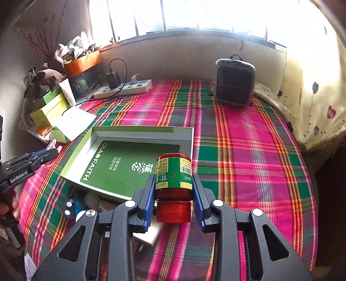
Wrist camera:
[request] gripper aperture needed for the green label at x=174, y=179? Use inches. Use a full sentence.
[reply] The green label at x=174, y=179 has a width of 1.1 in.
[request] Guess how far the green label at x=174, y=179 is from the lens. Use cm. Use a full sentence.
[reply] The green label at x=174, y=179 lies at roughly 9.5 cm from the camera.
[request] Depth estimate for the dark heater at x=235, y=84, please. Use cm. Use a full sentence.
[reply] Relative to the camera, the dark heater at x=235, y=84 sits at a depth of 29.7 cm.
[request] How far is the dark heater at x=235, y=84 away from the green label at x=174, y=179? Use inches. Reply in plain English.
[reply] Straight-line distance, the dark heater at x=235, y=84 to the green label at x=174, y=179: 12.6 in.
